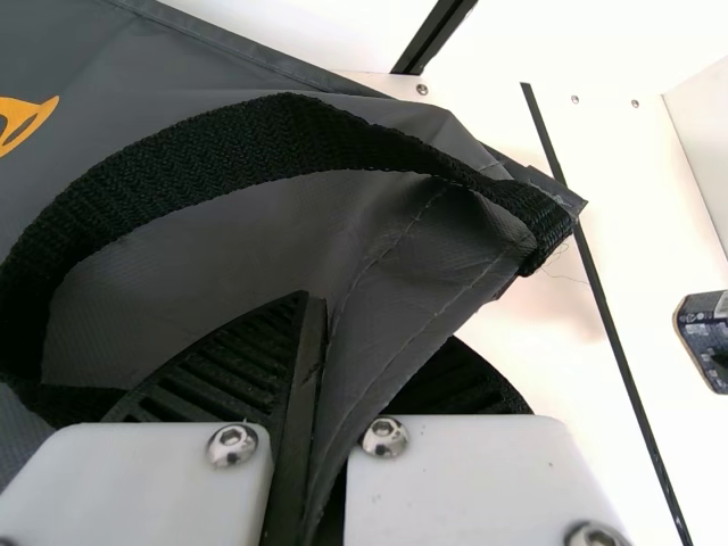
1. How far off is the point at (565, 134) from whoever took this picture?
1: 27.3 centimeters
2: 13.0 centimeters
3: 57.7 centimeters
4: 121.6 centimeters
3
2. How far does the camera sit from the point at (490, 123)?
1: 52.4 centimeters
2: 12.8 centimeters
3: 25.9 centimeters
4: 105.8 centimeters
1
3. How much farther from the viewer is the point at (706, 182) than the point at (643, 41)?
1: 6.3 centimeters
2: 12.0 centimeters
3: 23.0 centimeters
2
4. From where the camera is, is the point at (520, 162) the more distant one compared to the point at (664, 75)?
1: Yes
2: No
2
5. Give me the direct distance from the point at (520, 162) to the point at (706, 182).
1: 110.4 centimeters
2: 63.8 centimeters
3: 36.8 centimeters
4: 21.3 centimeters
3
